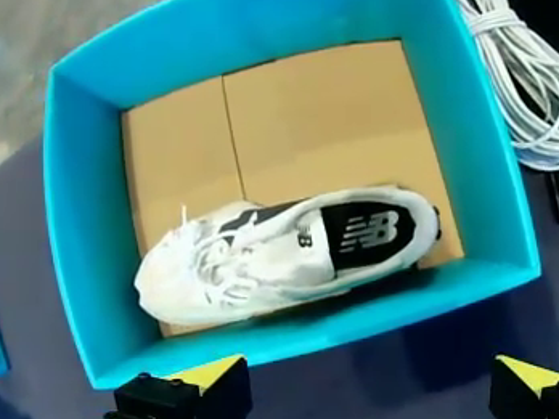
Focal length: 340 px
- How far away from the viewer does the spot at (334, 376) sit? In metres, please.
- Close to 0.332 metres.
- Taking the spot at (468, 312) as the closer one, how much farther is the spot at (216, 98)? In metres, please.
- Roughly 0.062 metres farther from the camera.
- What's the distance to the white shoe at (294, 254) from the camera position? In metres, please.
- The white shoe at (294, 254) sits about 0.252 metres away.
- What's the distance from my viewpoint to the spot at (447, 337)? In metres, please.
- Close to 0.315 metres.
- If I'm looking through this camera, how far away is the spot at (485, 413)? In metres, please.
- 0.295 metres.
